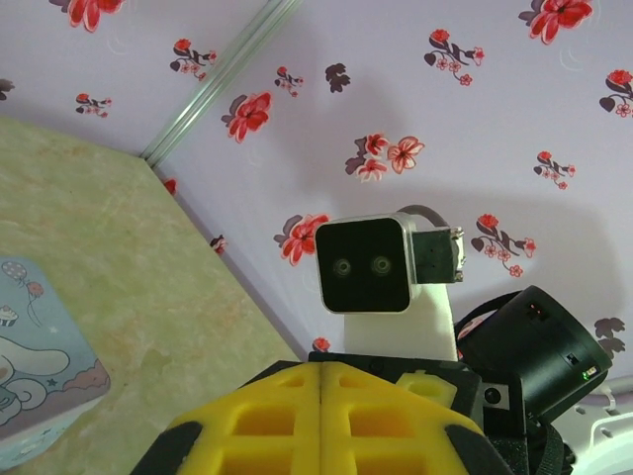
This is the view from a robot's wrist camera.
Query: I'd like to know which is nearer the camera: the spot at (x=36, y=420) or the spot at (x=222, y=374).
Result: The spot at (x=36, y=420) is closer.
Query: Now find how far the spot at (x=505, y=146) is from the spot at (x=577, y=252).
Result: Roughly 20.8cm in a straight line.
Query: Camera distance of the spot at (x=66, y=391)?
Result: The spot at (x=66, y=391) sits about 24.8cm away.
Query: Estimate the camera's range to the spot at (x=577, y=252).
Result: About 62.6cm.
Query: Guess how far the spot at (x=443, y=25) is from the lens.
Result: The spot at (x=443, y=25) sits about 69.2cm away.
